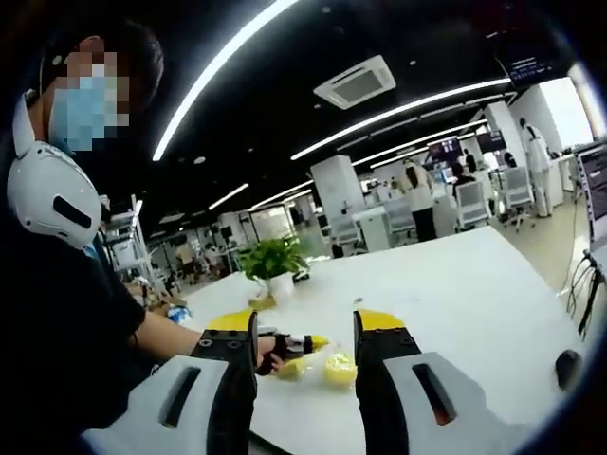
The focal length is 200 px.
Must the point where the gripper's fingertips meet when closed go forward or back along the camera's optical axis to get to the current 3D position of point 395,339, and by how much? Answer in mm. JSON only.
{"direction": "back", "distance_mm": 54}

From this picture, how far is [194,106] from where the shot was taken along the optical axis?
6.158 ft

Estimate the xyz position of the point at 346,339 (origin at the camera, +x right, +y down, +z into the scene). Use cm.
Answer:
(12.0, 33.7, 50.5)

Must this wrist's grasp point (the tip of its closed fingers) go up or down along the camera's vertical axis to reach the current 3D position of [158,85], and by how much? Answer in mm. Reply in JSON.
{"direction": "up", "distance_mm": 1483}

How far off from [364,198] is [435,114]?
333.8 centimetres

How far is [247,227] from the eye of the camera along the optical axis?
5171 mm

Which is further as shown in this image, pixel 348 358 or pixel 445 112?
pixel 445 112

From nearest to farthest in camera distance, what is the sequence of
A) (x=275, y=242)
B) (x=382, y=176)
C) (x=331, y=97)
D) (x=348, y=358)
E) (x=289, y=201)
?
1. (x=348, y=358)
2. (x=275, y=242)
3. (x=331, y=97)
4. (x=289, y=201)
5. (x=382, y=176)

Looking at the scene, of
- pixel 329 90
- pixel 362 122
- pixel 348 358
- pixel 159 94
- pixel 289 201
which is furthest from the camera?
pixel 289 201

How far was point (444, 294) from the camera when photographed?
19.83 inches

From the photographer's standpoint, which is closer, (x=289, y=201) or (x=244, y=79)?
(x=244, y=79)

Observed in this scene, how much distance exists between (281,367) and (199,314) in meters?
0.965

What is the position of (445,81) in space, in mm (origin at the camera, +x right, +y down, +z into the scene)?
(2490, -2545, 2202)

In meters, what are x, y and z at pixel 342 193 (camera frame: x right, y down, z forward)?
(1.076, -0.862, 5.636)

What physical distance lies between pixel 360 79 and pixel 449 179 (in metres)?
2.074

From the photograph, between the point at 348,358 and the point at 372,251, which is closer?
the point at 348,358

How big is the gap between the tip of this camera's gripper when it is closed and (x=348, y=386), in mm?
367

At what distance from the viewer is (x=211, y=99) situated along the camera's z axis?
187.6cm

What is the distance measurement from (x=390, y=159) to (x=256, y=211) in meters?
4.094

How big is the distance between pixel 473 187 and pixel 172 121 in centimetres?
362.2

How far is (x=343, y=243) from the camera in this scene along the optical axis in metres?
3.693

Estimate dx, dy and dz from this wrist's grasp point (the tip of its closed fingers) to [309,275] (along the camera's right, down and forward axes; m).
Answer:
(0.017, 0.271, 1.116)

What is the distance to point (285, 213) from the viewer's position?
5.202 m

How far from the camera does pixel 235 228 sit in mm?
5173

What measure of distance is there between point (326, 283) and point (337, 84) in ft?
7.178

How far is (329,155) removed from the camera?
18.599 ft

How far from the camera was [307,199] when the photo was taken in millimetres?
5309
